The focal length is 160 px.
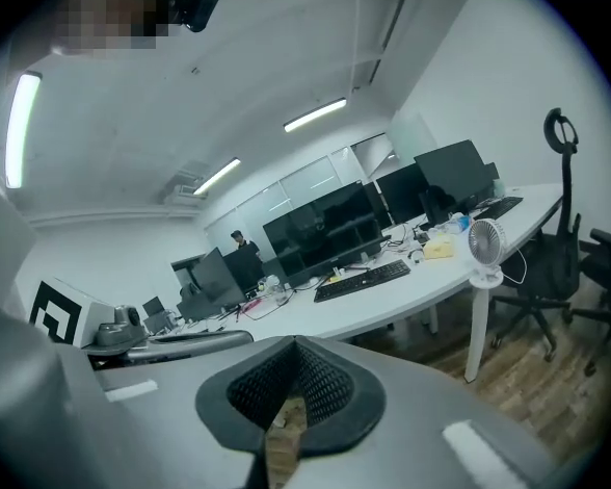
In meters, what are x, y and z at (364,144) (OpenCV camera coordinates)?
(1.288, -2.194, 3.054)

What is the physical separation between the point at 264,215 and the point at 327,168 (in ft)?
5.71

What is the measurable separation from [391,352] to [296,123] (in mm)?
3335

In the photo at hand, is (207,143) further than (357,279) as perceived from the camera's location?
Yes

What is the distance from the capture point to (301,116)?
7.495ft

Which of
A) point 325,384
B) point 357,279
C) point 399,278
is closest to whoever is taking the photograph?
point 325,384

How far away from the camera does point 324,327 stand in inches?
19.71

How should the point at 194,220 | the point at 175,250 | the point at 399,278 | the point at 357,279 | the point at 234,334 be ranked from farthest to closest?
the point at 194,220
the point at 175,250
the point at 357,279
the point at 399,278
the point at 234,334

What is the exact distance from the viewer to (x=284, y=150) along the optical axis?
3.19 m

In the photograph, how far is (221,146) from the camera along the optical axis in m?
2.74

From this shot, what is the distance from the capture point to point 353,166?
310.6 centimetres

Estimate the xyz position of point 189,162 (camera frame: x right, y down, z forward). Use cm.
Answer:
(-236.9, -174.3, 261.5)

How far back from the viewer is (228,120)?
7.292 ft

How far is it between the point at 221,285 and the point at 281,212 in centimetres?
270.1

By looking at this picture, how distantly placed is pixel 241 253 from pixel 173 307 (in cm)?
248.5

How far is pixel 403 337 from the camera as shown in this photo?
1.05 meters

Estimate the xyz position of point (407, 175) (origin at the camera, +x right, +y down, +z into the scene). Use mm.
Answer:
(769, -526, 1033)

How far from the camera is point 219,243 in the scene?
3.76 meters

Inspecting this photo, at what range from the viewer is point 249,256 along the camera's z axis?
4.847 ft

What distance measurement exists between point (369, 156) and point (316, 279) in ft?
10.77

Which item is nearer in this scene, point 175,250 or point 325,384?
point 325,384

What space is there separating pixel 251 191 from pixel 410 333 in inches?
146.46

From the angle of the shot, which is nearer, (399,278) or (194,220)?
(399,278)
